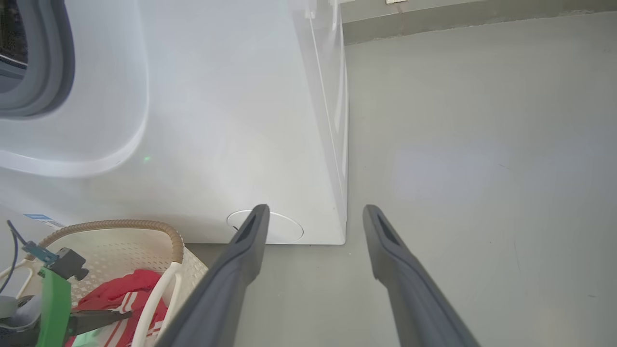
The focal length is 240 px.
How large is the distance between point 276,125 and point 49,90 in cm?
20.3

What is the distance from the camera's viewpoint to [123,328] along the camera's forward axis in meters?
0.308

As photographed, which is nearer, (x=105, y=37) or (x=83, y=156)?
(x=105, y=37)

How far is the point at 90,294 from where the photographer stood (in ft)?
1.210

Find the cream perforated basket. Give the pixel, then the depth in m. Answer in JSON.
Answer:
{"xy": [121, 223], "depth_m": 0.309}

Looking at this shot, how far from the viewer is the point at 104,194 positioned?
28.6 centimetres

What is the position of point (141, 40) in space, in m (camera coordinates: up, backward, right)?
(0.077, -0.132, -0.097)

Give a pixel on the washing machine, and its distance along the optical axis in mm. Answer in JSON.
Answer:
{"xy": [217, 121], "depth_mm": 174}

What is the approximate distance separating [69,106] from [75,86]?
0.034 meters

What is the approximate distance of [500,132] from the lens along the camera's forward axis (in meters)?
0.425

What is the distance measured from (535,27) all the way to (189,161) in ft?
2.980

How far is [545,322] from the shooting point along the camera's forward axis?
243 mm

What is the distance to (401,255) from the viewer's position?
7.6cm

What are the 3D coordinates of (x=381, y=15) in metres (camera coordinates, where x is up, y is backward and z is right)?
(0.459, -0.675, 0.212)

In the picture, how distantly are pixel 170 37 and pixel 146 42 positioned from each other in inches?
0.67

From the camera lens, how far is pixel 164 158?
21.6 centimetres

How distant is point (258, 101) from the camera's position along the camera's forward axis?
0.515 ft

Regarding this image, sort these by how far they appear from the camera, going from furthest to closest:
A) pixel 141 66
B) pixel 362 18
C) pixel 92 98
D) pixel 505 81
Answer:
pixel 362 18
pixel 505 81
pixel 92 98
pixel 141 66

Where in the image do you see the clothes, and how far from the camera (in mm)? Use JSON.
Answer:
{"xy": [121, 294], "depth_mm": 355}

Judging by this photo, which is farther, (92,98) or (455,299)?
(455,299)
